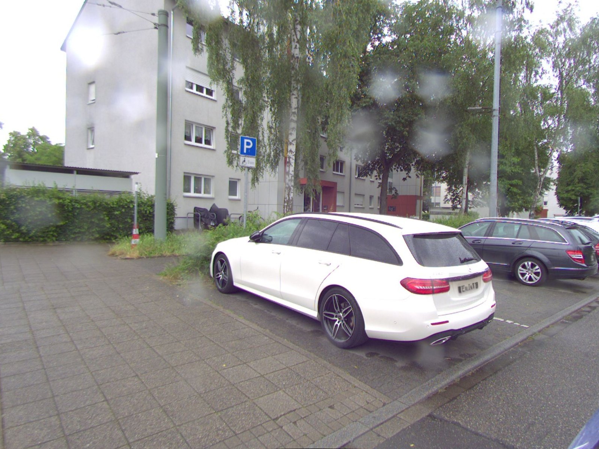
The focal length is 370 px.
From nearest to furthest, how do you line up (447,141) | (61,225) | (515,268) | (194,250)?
(194,250) → (515,268) → (61,225) → (447,141)

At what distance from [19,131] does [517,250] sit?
3234 inches

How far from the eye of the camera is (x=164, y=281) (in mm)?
7071

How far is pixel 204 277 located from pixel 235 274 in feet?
4.72

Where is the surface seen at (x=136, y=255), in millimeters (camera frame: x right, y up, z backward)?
(-4032, -749, -9438)

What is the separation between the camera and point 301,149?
14589mm

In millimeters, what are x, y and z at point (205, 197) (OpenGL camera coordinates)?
(-5160, 1427, -20682)

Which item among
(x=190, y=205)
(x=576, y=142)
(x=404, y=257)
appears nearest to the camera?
(x=404, y=257)

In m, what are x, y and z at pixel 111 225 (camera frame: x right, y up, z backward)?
(-6.29, -0.02, -12.79)

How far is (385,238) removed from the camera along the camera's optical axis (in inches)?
161

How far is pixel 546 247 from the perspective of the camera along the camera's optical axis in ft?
26.1

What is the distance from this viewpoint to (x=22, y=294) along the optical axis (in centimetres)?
580

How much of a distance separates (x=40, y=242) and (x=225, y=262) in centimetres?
824

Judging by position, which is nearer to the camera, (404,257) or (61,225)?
(404,257)

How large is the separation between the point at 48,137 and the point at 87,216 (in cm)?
7242

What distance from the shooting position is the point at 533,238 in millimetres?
8196

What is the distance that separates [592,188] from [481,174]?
4045 centimetres

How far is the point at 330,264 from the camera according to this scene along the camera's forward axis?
4.41 meters

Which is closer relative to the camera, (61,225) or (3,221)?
(3,221)

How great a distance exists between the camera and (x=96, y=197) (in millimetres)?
12644

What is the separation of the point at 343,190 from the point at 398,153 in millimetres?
8650

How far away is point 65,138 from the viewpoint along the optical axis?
81.6ft

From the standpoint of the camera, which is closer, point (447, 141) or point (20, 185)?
point (20, 185)
